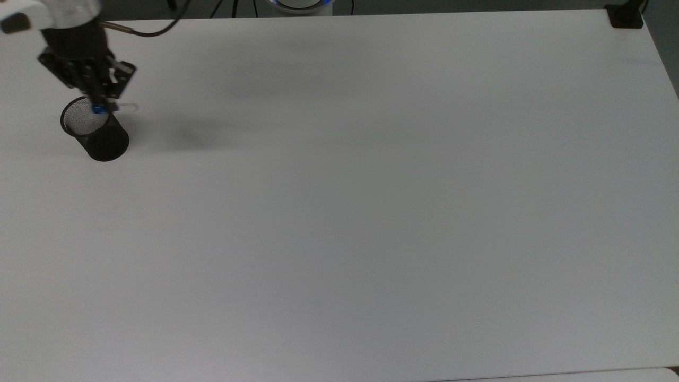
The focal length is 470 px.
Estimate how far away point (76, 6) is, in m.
0.547
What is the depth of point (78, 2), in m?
0.546
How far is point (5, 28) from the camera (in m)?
0.532
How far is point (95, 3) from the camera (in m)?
0.570
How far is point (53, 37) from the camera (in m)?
0.578
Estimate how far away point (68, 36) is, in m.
0.576
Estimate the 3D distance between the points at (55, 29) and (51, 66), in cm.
10.5
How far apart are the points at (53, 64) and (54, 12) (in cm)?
13.7
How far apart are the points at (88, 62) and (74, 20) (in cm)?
8.9
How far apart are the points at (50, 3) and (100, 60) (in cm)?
10.8
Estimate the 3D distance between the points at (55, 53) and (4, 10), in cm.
8.3
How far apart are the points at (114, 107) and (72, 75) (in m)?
0.076
